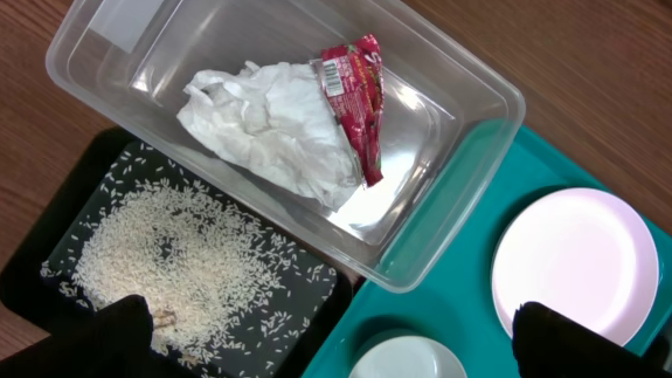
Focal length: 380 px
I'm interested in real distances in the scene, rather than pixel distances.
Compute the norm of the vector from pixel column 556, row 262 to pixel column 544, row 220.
2.0 inches

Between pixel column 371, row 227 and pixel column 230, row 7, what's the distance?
I get 10.1 inches.

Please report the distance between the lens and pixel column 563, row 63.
The camera is 15.9 inches from pixel column 563, row 63.

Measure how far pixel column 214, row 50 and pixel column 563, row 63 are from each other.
Close to 14.4 inches.

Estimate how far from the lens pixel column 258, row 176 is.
Roughly 13.9 inches.

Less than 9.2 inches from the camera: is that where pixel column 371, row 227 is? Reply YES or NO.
NO

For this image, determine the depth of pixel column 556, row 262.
Approximately 16.1 inches.

